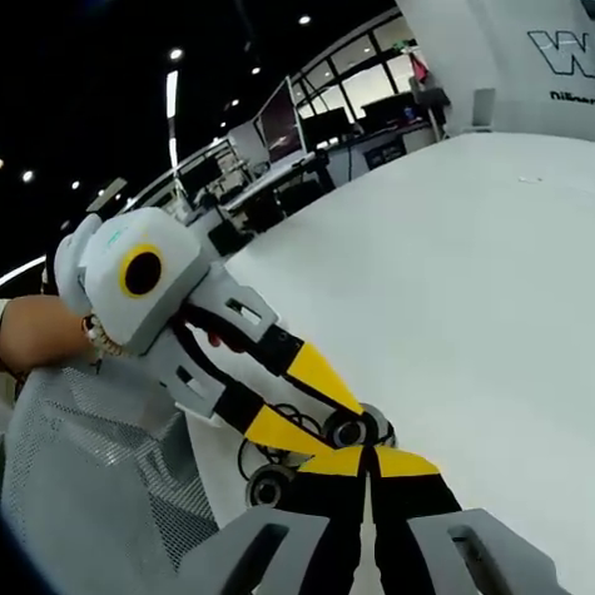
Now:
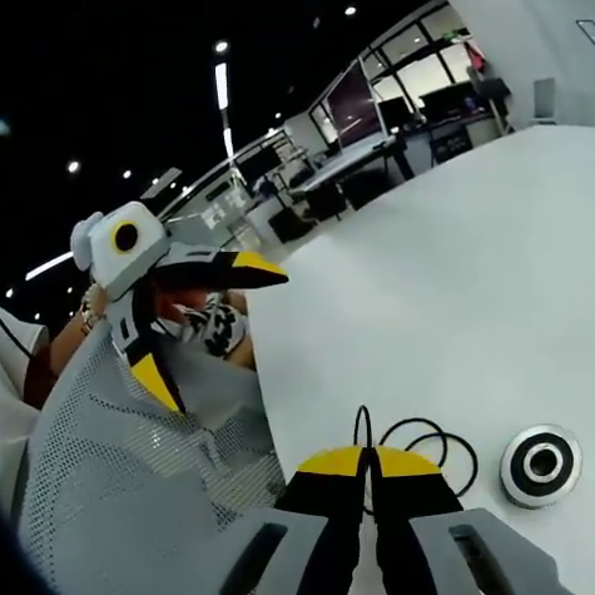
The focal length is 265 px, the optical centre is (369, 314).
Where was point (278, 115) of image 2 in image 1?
[223, 125]
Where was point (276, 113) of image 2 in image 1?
[221, 122]
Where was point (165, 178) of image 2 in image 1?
[111, 189]
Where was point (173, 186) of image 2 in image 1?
[118, 197]
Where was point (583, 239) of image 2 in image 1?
[458, 241]
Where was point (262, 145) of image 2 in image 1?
[205, 155]
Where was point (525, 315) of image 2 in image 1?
[380, 313]
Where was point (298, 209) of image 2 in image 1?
[237, 221]
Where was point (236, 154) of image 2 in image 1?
[179, 165]
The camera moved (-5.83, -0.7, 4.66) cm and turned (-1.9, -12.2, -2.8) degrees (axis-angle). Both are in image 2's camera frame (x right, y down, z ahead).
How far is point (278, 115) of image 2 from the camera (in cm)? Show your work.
Match in image 1: (223, 125)
Lens distortion: too large to triangulate
Depth: about 376.5 cm
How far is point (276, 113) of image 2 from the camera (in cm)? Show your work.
Match in image 1: (221, 122)
Lens distortion: too large to triangulate
Depth: about 365.1 cm
